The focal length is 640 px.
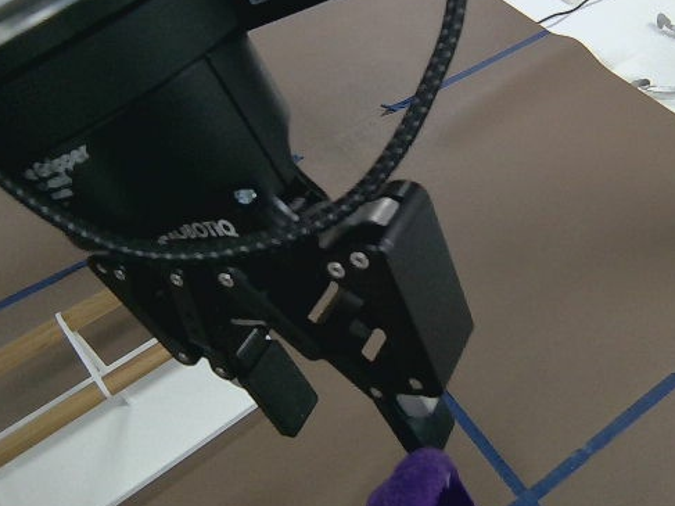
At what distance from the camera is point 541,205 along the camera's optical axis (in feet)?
2.029

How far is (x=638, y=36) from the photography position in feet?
3.002

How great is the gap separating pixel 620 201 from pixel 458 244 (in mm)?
166

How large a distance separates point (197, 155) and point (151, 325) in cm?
8.3

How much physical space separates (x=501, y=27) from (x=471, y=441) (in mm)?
532

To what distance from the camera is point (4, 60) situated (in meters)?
0.169

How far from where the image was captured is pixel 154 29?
0.572ft

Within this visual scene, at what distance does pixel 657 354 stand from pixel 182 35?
477mm

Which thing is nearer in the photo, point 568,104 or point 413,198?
point 413,198

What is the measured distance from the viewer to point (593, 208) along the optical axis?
0.609 meters

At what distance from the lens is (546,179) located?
0.637 m

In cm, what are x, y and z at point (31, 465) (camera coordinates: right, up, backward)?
(-24.1, -16.7, -52.2)

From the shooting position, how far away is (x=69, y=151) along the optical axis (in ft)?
0.600

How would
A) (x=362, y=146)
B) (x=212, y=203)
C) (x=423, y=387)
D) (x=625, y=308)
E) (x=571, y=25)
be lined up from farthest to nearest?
(x=571, y=25)
(x=362, y=146)
(x=625, y=308)
(x=423, y=387)
(x=212, y=203)

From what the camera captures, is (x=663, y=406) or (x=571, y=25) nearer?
(x=663, y=406)

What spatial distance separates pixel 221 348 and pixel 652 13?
96.5 centimetres

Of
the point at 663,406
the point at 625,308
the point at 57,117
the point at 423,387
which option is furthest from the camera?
the point at 625,308

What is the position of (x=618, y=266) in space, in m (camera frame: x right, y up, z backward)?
(0.253, -0.013, -0.569)

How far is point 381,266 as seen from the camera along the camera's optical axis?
0.187m

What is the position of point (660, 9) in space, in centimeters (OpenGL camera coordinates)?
(49.6, 37.5, -95.0)

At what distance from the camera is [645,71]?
86.9 centimetres

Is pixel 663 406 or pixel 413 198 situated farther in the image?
pixel 663 406

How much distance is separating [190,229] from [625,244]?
491 mm
